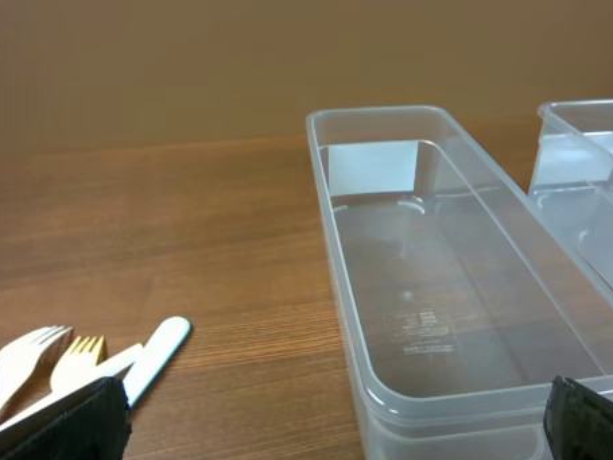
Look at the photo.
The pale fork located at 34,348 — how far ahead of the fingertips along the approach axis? approx. 16.0 centimeters
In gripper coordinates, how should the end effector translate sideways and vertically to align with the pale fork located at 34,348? 20.5 centimeters left; 12.0 centimeters down
